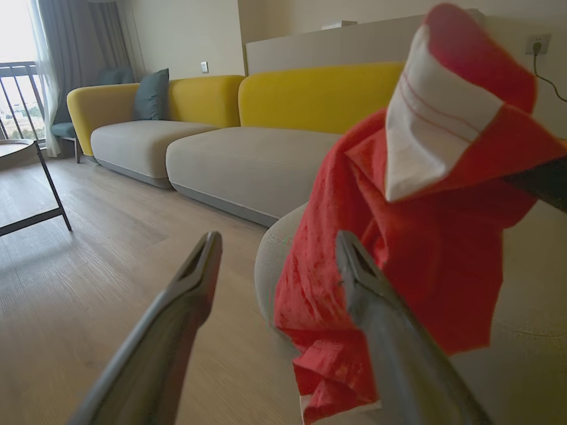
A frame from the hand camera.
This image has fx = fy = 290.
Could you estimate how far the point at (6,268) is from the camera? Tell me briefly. About 1.161 metres.
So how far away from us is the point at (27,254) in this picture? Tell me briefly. Roughly 1.246 metres.
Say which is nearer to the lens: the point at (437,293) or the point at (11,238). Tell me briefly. The point at (437,293), I think.
